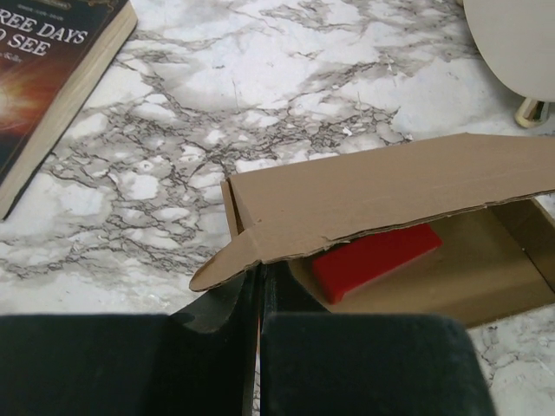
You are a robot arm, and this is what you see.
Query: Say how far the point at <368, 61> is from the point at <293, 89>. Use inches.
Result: about 3.2 inches
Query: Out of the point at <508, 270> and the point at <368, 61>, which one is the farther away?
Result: the point at <368, 61>
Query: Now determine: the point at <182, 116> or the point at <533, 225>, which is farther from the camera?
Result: the point at <182, 116>
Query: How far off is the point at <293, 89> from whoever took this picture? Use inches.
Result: about 11.8 inches
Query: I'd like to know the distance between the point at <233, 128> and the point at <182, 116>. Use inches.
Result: about 1.7 inches
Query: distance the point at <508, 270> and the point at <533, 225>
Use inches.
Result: about 1.4 inches
